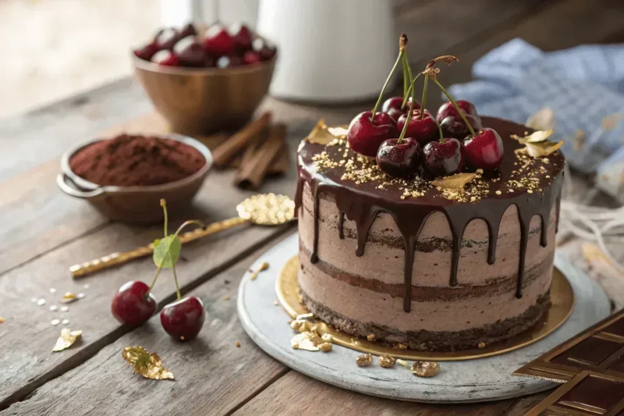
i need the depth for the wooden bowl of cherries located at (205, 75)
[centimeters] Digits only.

93.3

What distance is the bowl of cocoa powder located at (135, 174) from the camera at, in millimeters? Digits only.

820

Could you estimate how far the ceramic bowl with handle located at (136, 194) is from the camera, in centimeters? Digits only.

81.4

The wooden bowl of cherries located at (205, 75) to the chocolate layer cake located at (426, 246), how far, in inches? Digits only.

13.2

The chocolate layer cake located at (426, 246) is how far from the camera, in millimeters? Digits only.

659

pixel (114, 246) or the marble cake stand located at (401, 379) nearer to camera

marble cake stand located at (401, 379)

